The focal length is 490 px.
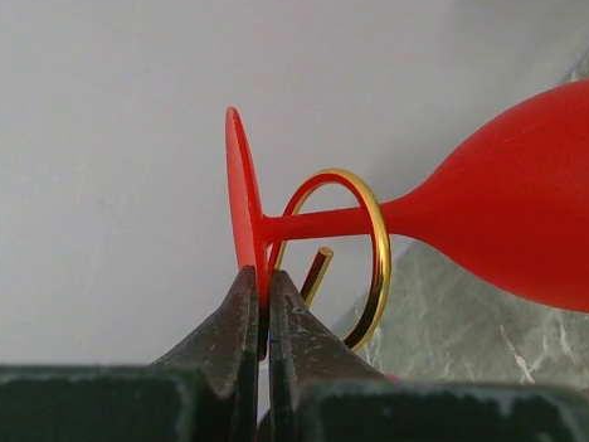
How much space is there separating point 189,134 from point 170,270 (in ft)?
0.508

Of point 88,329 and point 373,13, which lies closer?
point 373,13

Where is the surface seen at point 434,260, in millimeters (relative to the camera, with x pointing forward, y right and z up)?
(482, 135, -38)

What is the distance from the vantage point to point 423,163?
0.414 metres

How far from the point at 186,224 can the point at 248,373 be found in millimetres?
323

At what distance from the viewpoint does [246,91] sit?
1.004 feet

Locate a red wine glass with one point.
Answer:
(563, 208)

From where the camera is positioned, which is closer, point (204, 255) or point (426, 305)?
point (204, 255)

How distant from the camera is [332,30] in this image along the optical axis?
289mm

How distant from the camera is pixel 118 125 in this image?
0.297 meters

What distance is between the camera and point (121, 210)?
355 millimetres

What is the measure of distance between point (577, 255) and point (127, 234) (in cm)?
31.7

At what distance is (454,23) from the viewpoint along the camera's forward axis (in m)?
0.311

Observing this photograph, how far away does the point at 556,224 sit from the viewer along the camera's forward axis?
0.137 metres

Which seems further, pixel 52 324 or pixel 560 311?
pixel 52 324

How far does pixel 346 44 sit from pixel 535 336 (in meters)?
0.262

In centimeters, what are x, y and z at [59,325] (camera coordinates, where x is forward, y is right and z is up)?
(44.3, -21.6, -9.6)

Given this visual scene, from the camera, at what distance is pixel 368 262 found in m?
0.525
